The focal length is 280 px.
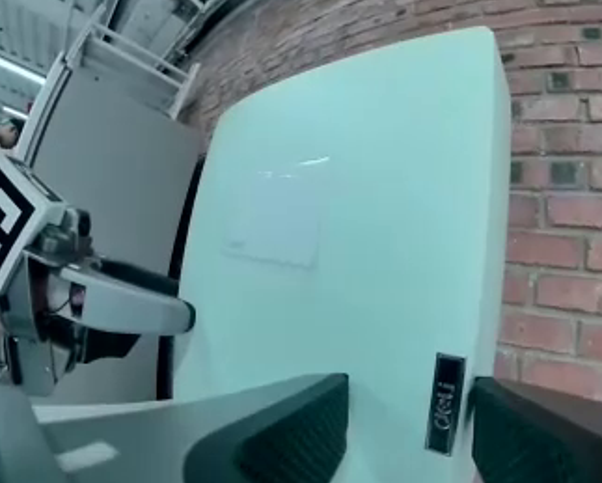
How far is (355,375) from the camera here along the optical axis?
10.4 centimetres

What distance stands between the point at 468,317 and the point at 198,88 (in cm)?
190.8

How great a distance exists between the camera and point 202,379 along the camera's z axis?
17.6 centimetres

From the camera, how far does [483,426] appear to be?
0.222 ft

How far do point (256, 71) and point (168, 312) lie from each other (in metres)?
1.13

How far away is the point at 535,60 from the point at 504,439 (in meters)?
0.57

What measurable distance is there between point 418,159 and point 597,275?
352mm

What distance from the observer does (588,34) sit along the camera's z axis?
0.25 m

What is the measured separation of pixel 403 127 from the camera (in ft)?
0.34

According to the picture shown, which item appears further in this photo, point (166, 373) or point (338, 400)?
point (166, 373)

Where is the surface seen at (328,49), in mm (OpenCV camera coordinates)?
(46, -565, 753)

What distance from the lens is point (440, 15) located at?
1.606ft

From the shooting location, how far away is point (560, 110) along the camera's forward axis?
0.927 feet

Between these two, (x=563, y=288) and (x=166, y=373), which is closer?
(x=563, y=288)

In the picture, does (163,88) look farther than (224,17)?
No

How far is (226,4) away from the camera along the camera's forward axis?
5.938 ft

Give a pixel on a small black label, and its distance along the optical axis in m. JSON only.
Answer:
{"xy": [446, 403], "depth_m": 0.078}

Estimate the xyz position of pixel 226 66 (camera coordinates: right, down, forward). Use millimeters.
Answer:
(-429, -870, 1375)
